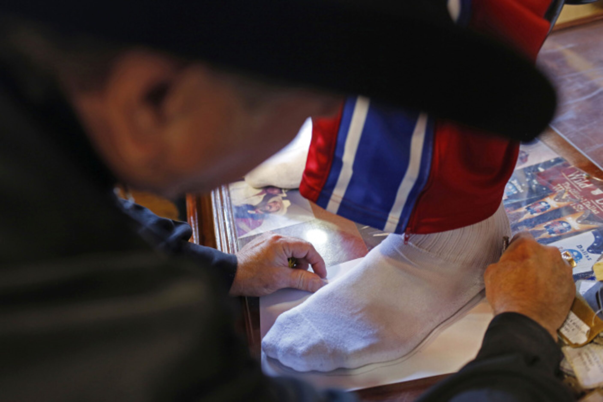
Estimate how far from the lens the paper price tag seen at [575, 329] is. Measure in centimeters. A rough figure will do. 76cm.
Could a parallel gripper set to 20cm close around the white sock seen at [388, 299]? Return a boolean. True
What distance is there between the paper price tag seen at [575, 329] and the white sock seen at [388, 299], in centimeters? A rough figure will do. 22cm.
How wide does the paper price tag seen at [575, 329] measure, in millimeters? 35mm.
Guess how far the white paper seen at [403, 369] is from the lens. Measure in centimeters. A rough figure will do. 79cm.
